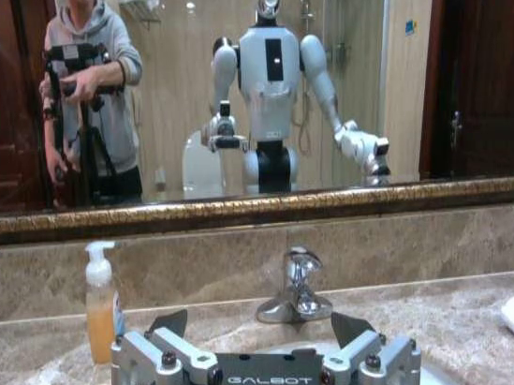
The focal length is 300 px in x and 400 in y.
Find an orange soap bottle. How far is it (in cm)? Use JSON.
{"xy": [100, 304], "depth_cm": 39.3}
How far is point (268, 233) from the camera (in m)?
0.526
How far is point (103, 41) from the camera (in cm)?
95.2
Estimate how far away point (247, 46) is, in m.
0.748
